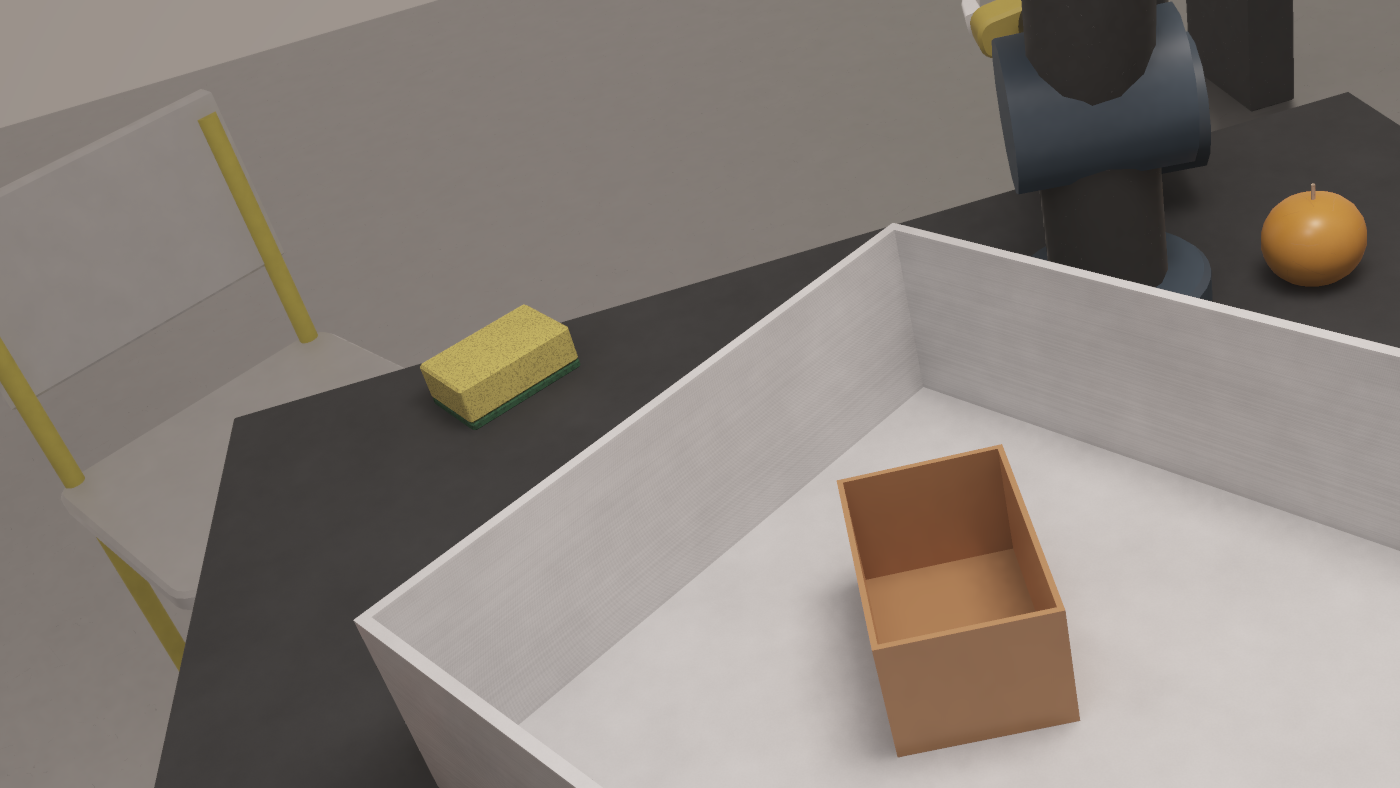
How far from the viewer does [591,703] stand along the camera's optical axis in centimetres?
76.6

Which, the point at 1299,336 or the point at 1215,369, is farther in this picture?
the point at 1215,369

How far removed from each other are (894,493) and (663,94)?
317.2 centimetres

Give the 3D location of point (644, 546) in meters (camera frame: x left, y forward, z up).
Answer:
(0.031, 0.794, -0.084)

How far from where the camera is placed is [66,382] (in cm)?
325.2

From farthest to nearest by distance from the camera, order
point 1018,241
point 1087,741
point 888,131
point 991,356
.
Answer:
point 888,131 → point 1018,241 → point 991,356 → point 1087,741

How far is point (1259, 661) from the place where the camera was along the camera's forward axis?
683 mm

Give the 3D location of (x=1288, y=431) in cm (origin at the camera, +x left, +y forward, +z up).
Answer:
(-29.8, 72.8, -1.9)

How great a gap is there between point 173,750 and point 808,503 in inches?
15.42

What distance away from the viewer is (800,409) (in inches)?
33.55

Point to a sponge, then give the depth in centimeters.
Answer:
(500, 366), 101.6 centimeters

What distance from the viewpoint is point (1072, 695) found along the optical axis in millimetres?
670

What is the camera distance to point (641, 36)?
4217 mm

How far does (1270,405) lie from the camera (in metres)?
0.73

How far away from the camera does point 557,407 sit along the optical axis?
102.0cm

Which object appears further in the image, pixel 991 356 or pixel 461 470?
pixel 461 470

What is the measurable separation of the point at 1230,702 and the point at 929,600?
0.16 meters

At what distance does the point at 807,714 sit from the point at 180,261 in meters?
1.49
